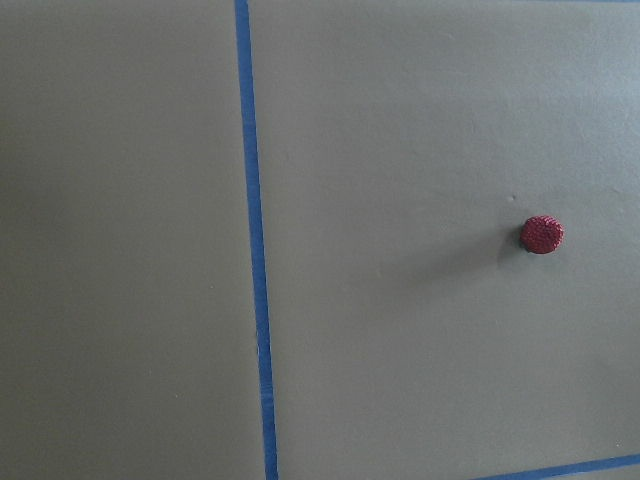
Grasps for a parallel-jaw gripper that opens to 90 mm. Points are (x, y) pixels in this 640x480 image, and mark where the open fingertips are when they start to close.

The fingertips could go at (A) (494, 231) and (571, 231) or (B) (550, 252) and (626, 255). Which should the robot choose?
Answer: A

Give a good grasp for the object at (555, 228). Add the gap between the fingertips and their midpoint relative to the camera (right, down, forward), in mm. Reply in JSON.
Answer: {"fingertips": [[493, 231], [573, 235]], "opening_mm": 68, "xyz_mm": [168, -8, 367]}

